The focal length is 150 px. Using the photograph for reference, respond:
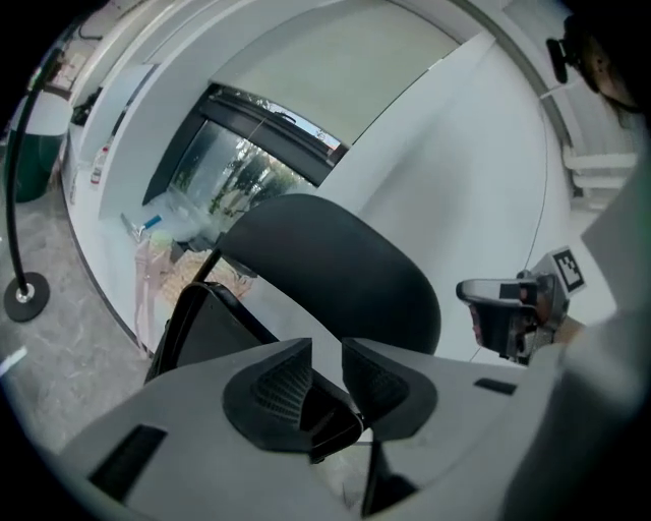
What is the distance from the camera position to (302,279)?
253mm

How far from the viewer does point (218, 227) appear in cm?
63.5

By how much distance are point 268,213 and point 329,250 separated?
0.129 m

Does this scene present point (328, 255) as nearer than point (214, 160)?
Yes

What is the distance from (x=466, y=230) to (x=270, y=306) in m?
0.552

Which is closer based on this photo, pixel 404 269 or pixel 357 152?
pixel 404 269

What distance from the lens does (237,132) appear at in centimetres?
50.0

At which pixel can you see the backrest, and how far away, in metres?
(336,269), 0.247 metres

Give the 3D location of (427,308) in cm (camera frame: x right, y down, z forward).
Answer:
(16.8, 7.8, 22.8)

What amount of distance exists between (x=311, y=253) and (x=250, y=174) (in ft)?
1.942

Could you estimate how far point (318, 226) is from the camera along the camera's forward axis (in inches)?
9.96

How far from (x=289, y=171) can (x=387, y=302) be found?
0.617m

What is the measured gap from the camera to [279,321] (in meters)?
0.367

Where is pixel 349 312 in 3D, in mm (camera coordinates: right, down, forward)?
(34, 82, 242)

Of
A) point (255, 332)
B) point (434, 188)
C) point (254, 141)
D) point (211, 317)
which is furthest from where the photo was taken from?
point (254, 141)

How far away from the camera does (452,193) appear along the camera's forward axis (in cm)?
30.6

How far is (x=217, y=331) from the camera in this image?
258 millimetres

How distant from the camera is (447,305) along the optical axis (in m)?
0.362
